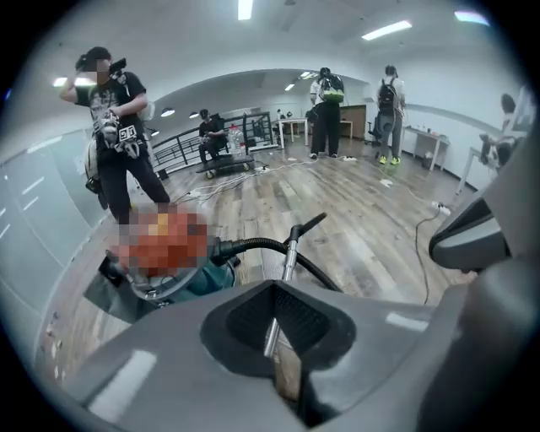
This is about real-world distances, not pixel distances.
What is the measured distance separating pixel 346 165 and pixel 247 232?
1724mm

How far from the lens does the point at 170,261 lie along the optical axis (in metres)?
0.24

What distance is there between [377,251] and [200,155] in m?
3.06

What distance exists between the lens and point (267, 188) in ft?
4.30

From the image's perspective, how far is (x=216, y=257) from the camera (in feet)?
1.19

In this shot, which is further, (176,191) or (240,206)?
(176,191)

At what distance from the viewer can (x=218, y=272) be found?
427mm

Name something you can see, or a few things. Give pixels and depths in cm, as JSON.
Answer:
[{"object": "wand", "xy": [290, 256], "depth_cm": 45.2}]

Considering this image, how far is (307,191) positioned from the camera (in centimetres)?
116.1

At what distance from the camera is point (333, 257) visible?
60.9 cm

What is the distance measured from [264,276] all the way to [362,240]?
592 millimetres

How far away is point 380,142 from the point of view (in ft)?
9.17

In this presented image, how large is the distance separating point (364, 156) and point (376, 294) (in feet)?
8.44

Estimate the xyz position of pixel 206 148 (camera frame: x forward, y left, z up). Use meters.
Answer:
(2.252, 1.335, 1.407)

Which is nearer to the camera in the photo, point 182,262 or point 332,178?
point 182,262

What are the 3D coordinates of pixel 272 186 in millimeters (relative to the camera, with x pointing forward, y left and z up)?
(1326, -4, 327)

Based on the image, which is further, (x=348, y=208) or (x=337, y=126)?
(x=337, y=126)

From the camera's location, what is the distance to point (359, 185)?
1.16 metres
